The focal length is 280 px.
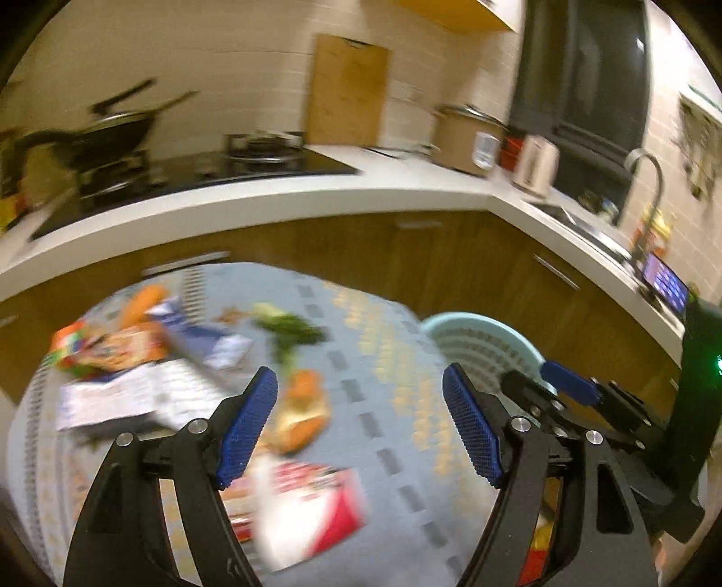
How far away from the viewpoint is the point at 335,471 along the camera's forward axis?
16.9 cm

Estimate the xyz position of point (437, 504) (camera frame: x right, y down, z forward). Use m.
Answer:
(0.066, 0.177, 0.186)

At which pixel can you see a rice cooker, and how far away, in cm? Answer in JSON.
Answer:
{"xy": [465, 140], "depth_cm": 77.7}

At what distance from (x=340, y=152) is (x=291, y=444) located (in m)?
0.828

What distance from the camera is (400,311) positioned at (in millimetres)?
406

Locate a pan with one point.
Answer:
(113, 131)

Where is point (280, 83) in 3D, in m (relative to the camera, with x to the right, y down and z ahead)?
(-0.273, -0.731, 0.703)

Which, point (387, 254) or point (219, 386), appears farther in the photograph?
point (387, 254)

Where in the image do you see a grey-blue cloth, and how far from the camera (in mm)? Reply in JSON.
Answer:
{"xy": [397, 407], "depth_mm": 261}

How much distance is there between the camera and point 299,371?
24.5 cm

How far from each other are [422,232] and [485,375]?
364 mm

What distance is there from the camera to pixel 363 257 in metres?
0.605

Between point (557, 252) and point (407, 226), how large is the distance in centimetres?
38.4

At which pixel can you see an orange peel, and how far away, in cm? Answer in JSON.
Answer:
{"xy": [303, 407], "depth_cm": 22.5}

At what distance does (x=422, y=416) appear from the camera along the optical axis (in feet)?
0.839

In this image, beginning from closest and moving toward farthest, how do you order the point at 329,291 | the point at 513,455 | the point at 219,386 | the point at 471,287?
the point at 513,455, the point at 219,386, the point at 329,291, the point at 471,287

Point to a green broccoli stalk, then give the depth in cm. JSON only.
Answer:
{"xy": [289, 330], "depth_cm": 29.4}

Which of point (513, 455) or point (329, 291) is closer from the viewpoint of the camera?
point (513, 455)

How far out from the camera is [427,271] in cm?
76.1

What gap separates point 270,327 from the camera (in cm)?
31.1

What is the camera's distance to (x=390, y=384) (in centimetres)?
28.1

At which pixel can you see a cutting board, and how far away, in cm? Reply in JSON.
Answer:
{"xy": [348, 90], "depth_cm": 81.2}

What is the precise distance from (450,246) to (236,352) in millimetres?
667
